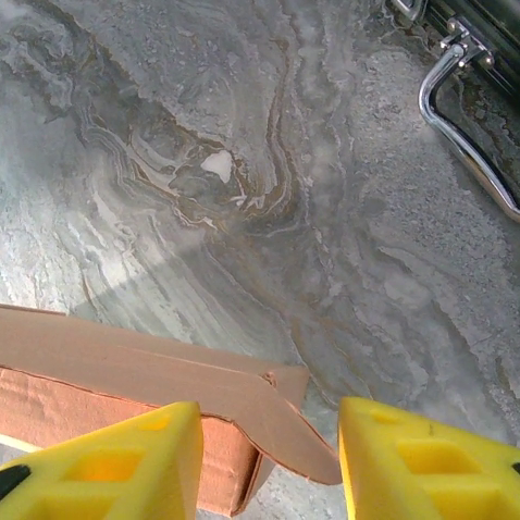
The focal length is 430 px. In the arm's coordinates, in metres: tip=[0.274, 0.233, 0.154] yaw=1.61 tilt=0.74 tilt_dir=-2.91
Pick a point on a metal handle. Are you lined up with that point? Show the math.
Metal handle: at (457, 54)
Spot straight below the gripper: (317, 396)
Error right in the picture ≈ 0.085 m
Error up in the picture ≈ 0.170 m
Picture right, in the arm's axes = (cos(yaw), sin(yaw)) = (cos(1.61), sin(1.61)) = (-0.039, 0.999)
Picture up, in the arm's axes = (-sin(yaw), cos(yaw)) = (-0.999, -0.039)
Move = error right × picture right + error up × picture up = 0.085 × (-0.039, 0.999) + 0.170 × (-0.999, -0.039) = (-0.173, 0.078) m
Goal = tip + move = (0.274, 0.233) + (-0.173, 0.078) = (0.101, 0.311) m
Length of the move = √((-0.173)² + 0.078²) = 0.190 m
Lined up (within 0.02 m)? 0.190 ≥ 0.02, so no
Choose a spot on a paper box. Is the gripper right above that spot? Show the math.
Paper box: at (63, 397)
Spot straight below the gripper: (317, 396)
Error right in the picture ≈ -0.075 m
Error up in the picture ≈ 0.004 m
Picture right, in the arm's axes = (cos(yaw), sin(yaw)) = (cos(1.61), sin(1.61)) = (-0.039, 0.999)
Picture up, in the arm's axes = (-sin(yaw), cos(yaw)) = (-0.999, -0.039)
Move = error right × picture right + error up × picture up = -0.075 × (-0.039, 0.999) + 0.004 × (-0.999, -0.039) = (-0.001, -0.075) m
Goal = tip + move = (0.274, 0.233) + (-0.001, -0.075) = (0.273, 0.158) m
Length of the move = √((-0.001)² + (-0.075)²) = 0.075 m
Lined up (within 0.02 m)? 0.075 ≥ 0.02, so no
